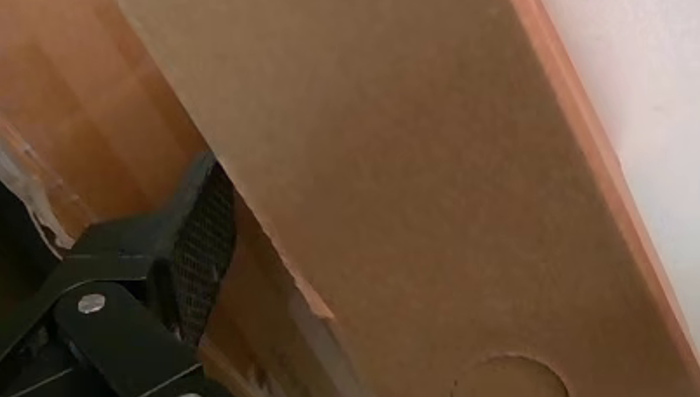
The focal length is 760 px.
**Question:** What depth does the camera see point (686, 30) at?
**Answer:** approximately 13.3 inches

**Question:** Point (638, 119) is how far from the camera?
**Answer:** approximately 14.4 inches

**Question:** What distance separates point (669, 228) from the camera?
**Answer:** approximately 15.7 inches

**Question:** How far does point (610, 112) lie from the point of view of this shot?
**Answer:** approximately 14.4 inches

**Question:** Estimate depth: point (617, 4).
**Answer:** approximately 13.2 inches

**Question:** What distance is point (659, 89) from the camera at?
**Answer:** approximately 14.0 inches

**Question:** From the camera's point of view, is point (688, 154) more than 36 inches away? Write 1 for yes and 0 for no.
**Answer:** 0

